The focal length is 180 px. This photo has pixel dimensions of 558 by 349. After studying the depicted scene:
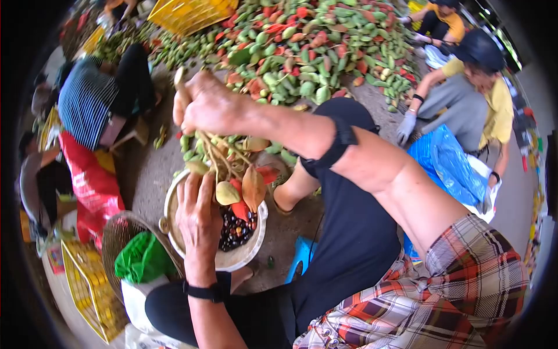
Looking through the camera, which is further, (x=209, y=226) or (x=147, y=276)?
(x=147, y=276)

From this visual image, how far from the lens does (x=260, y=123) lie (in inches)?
6.98

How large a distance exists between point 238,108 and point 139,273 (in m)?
0.639

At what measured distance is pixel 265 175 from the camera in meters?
0.312

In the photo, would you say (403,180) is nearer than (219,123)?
No

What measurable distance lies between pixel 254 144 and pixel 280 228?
1.692 ft

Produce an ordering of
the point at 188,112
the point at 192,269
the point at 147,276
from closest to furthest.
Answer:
the point at 188,112
the point at 192,269
the point at 147,276

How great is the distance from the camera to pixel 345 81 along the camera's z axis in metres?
0.835

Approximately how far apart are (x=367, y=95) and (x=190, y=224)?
3.209ft

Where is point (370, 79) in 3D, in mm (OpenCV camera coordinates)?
(477, -553, 841)

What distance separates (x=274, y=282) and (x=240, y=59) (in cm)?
102.7

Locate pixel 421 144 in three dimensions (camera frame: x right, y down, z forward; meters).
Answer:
(0.612, -0.142, 0.640)

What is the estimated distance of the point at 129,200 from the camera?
2.142 feet

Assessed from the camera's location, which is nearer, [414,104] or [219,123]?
[219,123]

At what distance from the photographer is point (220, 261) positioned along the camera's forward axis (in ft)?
1.608

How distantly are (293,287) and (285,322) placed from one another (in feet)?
0.270

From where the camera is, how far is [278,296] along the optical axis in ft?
1.050

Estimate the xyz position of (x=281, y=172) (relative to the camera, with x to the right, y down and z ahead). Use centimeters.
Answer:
(-2.2, -0.9, 68.3)

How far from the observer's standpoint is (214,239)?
25.2 centimetres

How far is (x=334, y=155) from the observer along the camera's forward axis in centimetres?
21.0

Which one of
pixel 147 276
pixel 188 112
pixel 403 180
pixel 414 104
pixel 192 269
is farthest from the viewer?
pixel 414 104

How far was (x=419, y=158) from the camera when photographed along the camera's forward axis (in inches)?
24.80

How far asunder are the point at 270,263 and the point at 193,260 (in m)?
0.485
